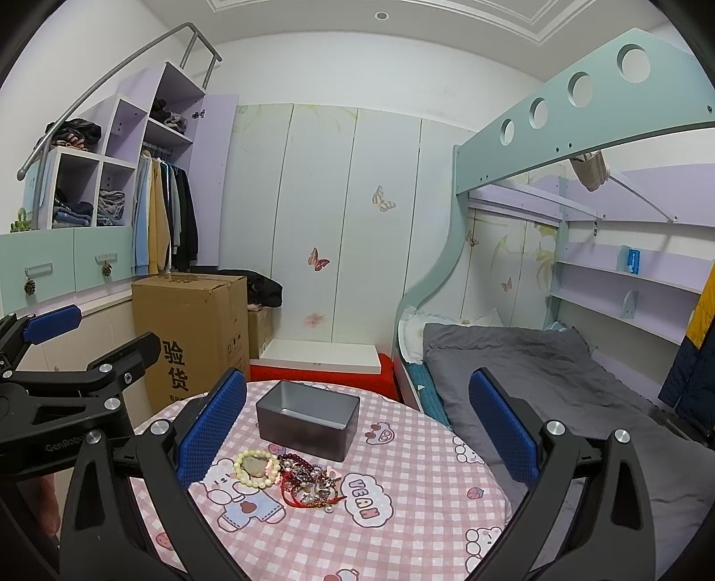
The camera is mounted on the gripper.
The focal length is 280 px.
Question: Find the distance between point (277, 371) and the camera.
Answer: Around 130.8 cm.

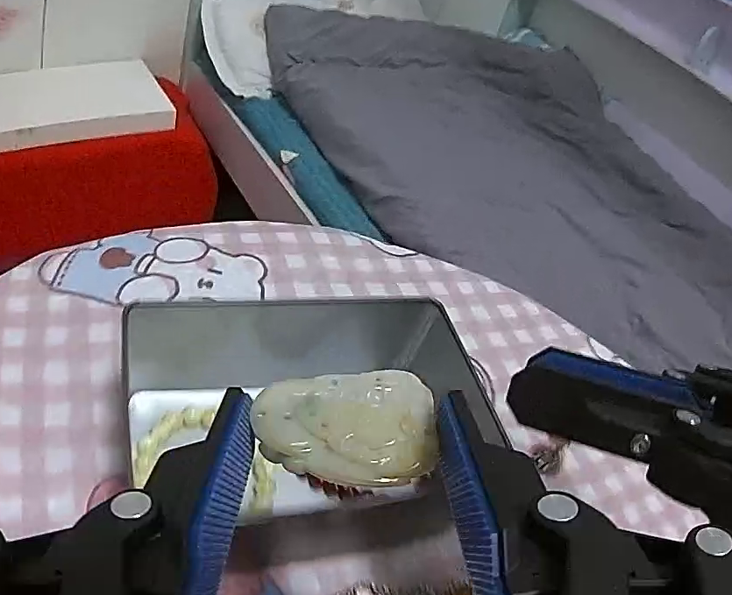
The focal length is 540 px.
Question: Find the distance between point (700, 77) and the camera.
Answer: Around 121.1 cm.

